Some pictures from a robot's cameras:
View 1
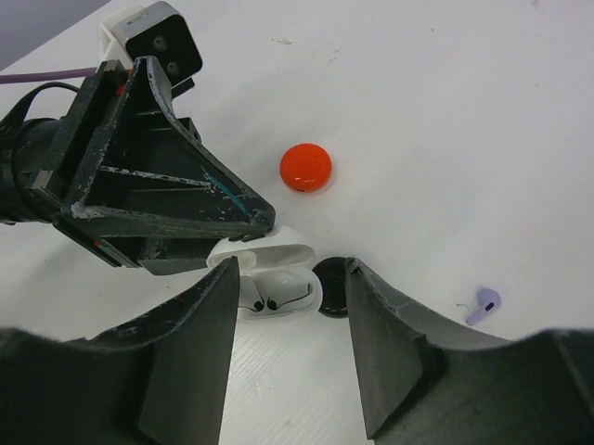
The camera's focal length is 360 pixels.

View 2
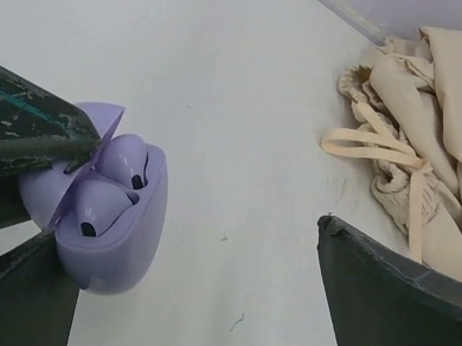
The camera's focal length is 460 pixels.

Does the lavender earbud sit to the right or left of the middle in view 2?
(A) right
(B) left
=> B
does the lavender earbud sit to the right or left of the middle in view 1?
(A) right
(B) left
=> A
